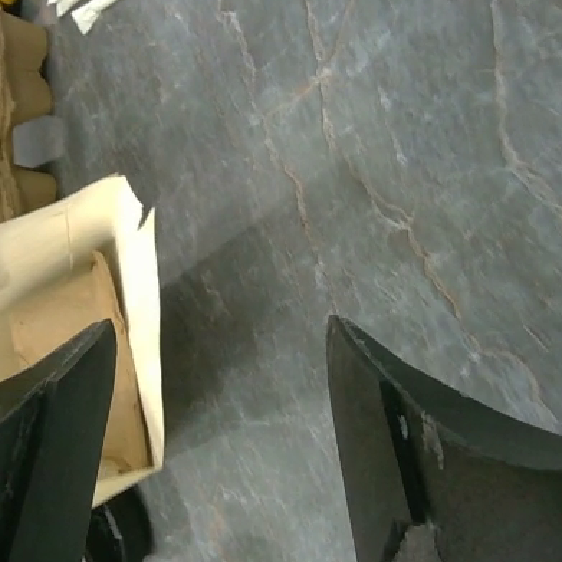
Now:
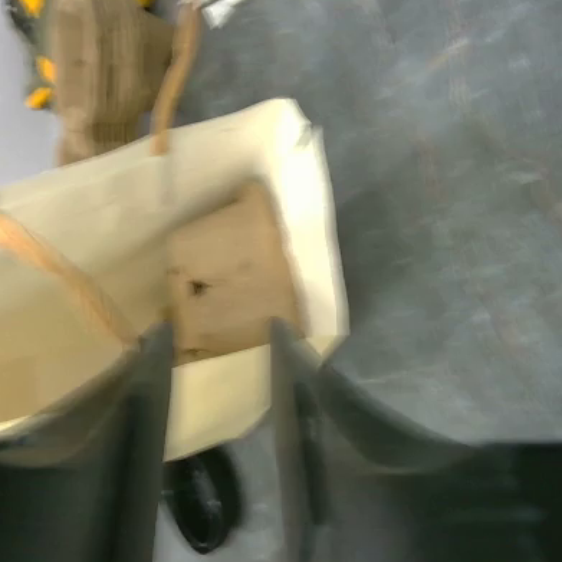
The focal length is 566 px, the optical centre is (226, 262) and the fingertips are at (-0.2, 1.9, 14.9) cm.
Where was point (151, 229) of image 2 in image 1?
out of view
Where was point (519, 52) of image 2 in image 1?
[382, 89]
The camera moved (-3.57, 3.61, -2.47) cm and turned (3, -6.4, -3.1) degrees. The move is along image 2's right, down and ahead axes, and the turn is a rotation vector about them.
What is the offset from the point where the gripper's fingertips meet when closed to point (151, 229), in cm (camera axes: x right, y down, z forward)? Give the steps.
Same point in image 1: out of view, so can't triangulate
Depth ≈ 26.5 cm
Right of the camera = (x - centre x) · depth / focal length = (151 - 226) · 26.5 / 566 = -3.5 cm
Down from the camera = (y - centre y) · depth / focal length = (229 - 262) · 26.5 / 566 = -1.5 cm
From the fingertips = (right, down, depth) - fingertips = (-3.5, -1.5, 26.5) - (-0.2, 1.9, 14.9) = (-3.3, -3.4, 11.6) cm
Between the fingers? no
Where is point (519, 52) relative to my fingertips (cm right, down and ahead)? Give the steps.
Same point in image 1: (382, 89)
Lens distortion: small
Without the rotation = (382, 89) rotated by (-3, 6.4, 3.1) degrees = (458, 125)
Disparity in y = 125 - 52 = 73 px
Pixels from centre = 125 - 262 = -137 px
Depth = (focal length · move down - pixels from centre · move ahead) / disparity = (566 · 3.61 - (-137) · (-2.47)) / 73 = (2043.26 - 338.39) / 73 = 1704.87 / 73 = 23.4 cm
Right of the camera ≈ 12.3 cm
Down from the camera ≈ -8.8 cm
From the fingertips = (right, down, depth) - fingertips = (12.3, -8.8, 23.4) - (-0.2, 1.9, 14.9) = (12.5, -10.7, 8.5) cm
Between the fingers? no
